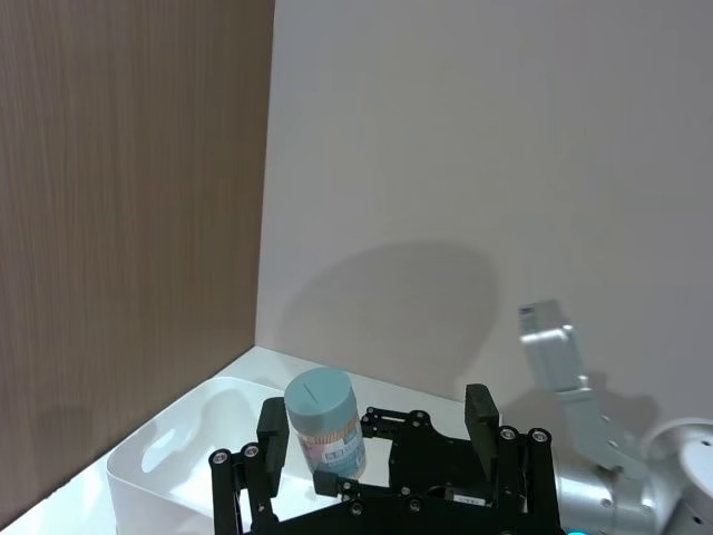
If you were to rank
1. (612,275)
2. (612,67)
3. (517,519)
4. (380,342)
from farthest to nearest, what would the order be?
(380,342)
(612,275)
(612,67)
(517,519)

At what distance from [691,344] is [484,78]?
0.508 metres

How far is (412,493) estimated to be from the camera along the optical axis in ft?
0.984

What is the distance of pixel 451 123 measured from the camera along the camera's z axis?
0.677 metres

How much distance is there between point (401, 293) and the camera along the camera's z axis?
2.538ft

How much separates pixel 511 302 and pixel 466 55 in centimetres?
39.1

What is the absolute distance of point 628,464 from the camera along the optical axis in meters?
0.278

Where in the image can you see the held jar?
(324,421)

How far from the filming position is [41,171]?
16.58 inches

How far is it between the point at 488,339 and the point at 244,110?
55.4 centimetres

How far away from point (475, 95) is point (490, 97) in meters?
0.023

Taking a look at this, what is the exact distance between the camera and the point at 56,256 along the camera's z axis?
0.452m

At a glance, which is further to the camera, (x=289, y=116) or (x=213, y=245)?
(x=289, y=116)

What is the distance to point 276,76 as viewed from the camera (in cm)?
74.2

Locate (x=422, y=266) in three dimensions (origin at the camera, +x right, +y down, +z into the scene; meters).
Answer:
(0.110, 0.010, 0.750)

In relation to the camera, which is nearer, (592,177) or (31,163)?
(31,163)

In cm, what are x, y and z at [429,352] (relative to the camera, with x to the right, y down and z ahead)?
(12.7, 16.4, 78.5)

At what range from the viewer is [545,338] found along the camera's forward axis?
25.2cm
